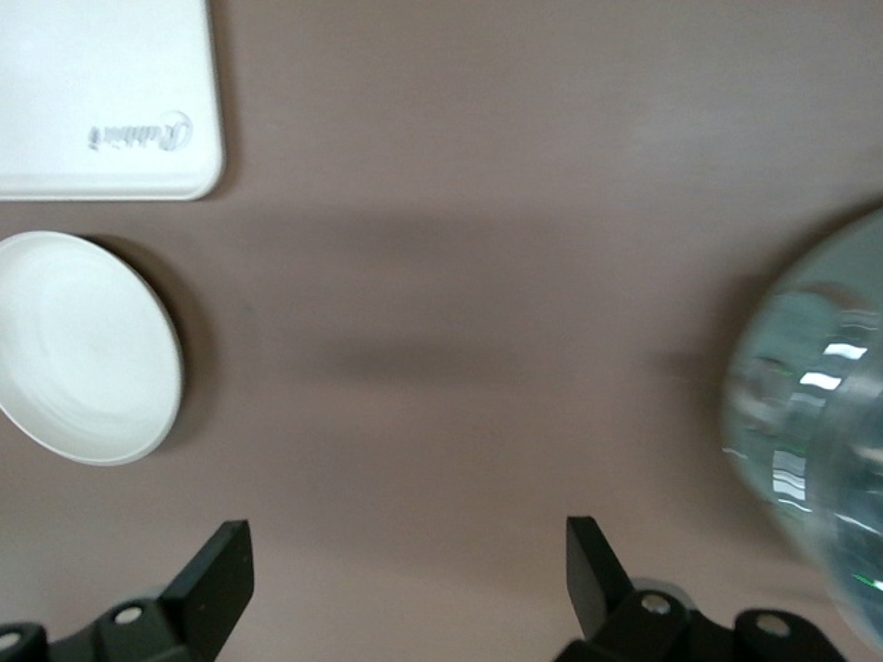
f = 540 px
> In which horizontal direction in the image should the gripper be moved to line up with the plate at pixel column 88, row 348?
left
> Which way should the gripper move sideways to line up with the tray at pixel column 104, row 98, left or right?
left
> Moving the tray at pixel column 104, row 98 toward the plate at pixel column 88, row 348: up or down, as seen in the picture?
down
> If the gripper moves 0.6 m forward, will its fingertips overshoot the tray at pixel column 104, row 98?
yes
